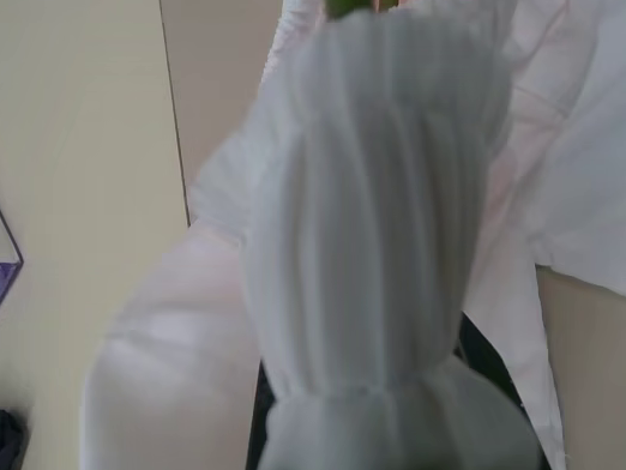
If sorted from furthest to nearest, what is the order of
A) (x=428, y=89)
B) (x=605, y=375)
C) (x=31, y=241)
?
1. (x=31, y=241)
2. (x=605, y=375)
3. (x=428, y=89)

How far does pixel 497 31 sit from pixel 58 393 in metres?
0.34

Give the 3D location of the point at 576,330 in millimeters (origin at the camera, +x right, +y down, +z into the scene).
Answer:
(90, 33, 161)

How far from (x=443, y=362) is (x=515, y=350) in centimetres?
12.2

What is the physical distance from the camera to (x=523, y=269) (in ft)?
0.55

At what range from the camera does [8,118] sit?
396 millimetres

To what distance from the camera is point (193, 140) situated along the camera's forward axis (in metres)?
0.27

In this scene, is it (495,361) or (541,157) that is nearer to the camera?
(495,361)

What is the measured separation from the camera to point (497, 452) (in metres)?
0.06

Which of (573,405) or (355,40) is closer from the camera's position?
(355,40)

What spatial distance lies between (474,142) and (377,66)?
1.8 cm

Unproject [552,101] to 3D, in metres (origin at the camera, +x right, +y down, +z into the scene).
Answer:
(0.086, -0.048, 0.169)

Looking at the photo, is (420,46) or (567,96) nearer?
(420,46)

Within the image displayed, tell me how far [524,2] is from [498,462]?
7.03 inches

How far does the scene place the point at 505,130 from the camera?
88 millimetres

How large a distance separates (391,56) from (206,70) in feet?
0.77

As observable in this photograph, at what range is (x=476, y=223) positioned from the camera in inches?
2.73

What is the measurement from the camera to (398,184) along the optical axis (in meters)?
0.06

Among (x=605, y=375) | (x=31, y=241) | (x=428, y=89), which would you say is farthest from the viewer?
(x=31, y=241)

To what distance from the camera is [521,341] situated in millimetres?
166

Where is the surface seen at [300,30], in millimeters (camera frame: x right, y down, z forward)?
(-4, -52, 120)

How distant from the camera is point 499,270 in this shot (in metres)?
0.17
